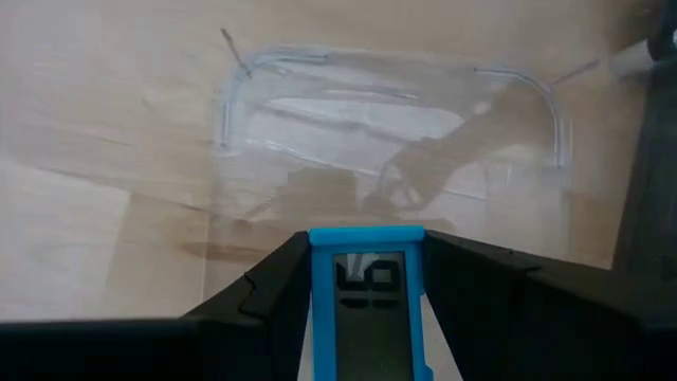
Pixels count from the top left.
distance camera the pale wood counter located at (95, 126)
Use inches. Round it.
~5 inches
In terms of distance from the camera, by what margin does the spot at pixel (583, 83) exceed the spot at pixel (309, 242), in inches? Round it.
~2 inches
How far into the scene is the spot at pixel (251, 144), counting from the camera, in inches? Round it.
~5 inches
depth from camera for the spot at pixel (86, 276)
Use inches. Round it.
~5 inches
